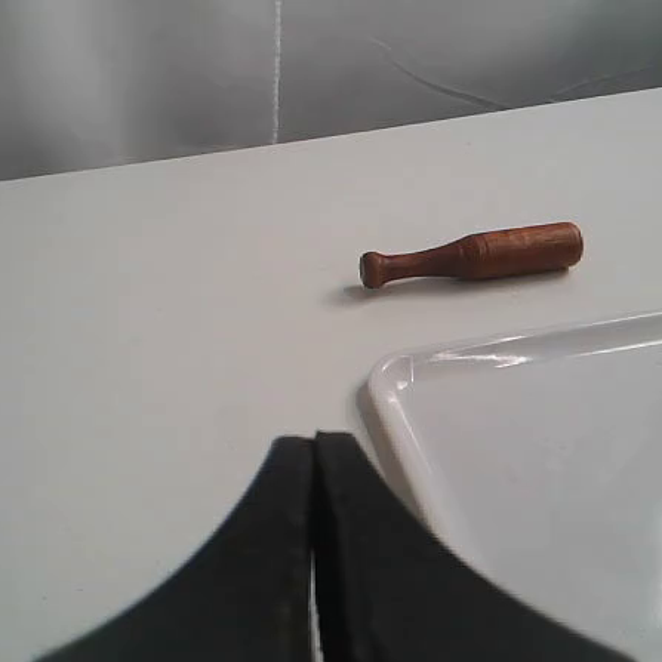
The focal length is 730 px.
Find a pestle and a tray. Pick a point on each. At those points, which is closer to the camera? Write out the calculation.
Pestle: pixel (474, 253), depth ≈ 42.5 cm
Tray: pixel (604, 445), depth ≈ 34.5 cm
Comparison: 34.5 < 42.5
Closer to the camera: tray
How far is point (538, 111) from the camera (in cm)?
63.4
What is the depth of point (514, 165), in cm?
56.2
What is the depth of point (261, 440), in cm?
37.7
